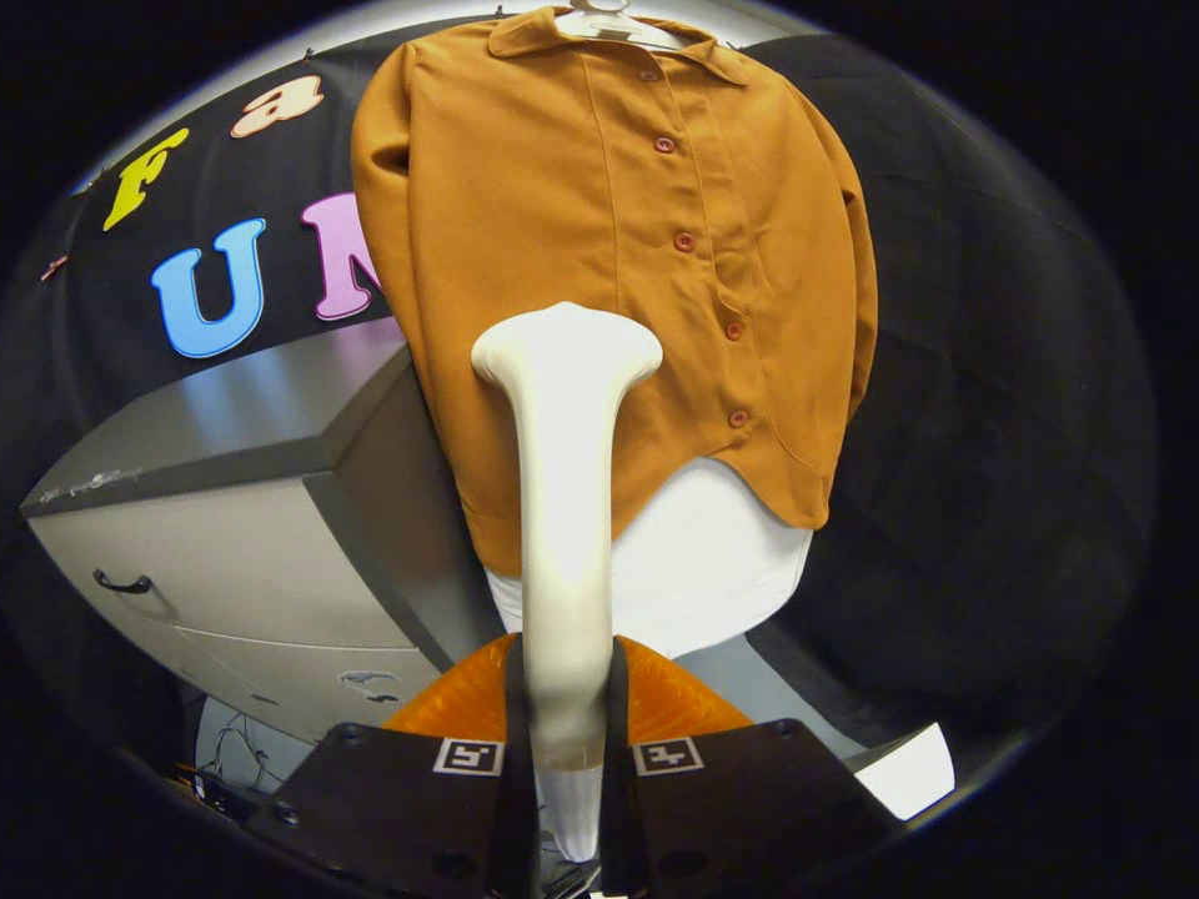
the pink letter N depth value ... 55.0 centimeters.
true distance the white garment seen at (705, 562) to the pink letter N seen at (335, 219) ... 89.7 centimeters.
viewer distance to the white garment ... 36.1 centimeters.
